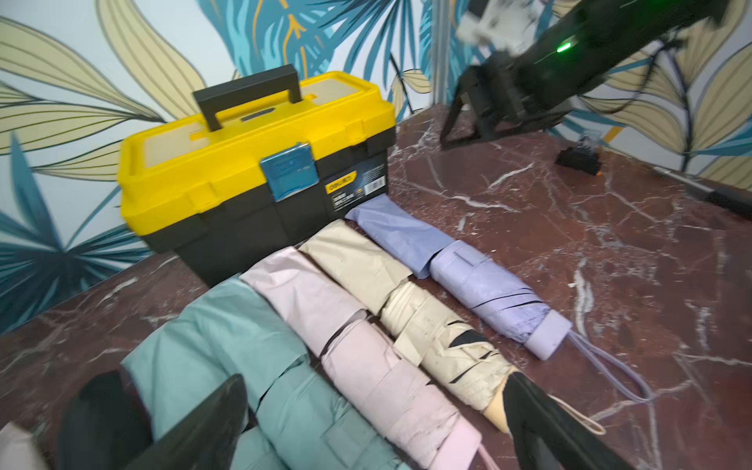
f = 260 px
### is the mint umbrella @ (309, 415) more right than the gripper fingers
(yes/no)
no

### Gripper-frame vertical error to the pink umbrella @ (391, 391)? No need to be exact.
down: 14 centimetres

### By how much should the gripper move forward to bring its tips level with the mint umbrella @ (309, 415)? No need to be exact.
8 centimetres

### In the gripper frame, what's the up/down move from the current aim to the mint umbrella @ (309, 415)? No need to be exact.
down: 15 centimetres

